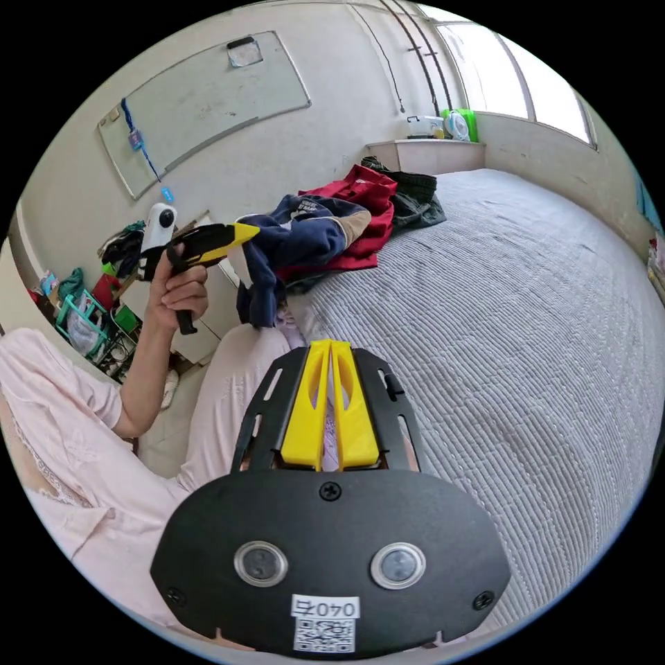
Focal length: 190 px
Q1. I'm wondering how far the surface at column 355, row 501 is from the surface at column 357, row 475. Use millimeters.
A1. around 8mm

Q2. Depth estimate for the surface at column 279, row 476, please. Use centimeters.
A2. around 4.7cm

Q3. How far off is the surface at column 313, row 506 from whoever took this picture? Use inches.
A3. around 1.6in

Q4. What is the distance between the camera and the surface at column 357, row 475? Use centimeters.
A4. around 4.8cm

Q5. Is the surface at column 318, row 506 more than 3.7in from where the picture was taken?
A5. nope

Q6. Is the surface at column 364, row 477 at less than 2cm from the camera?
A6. nope

